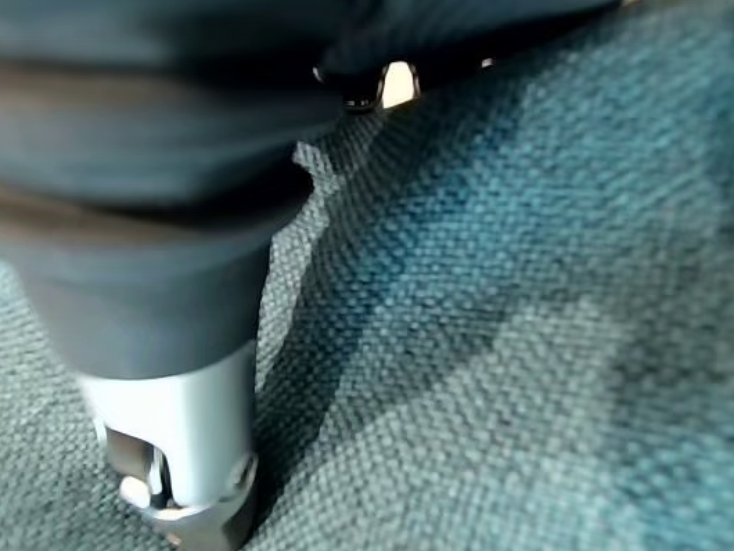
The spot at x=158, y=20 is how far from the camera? 39 millimeters
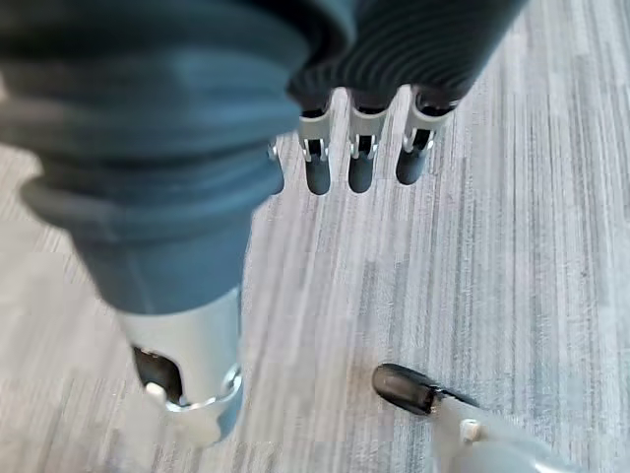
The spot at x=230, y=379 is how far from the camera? 76 millimeters
